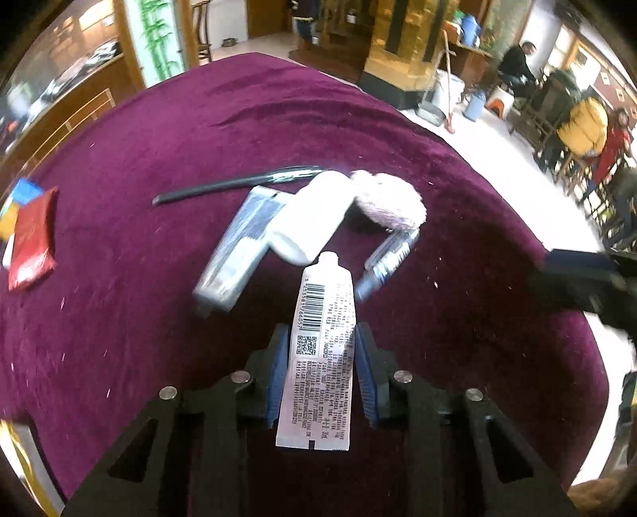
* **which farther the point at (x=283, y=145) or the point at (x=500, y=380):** point at (x=283, y=145)
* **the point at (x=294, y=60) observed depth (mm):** 2030
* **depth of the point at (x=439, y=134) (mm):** 1488
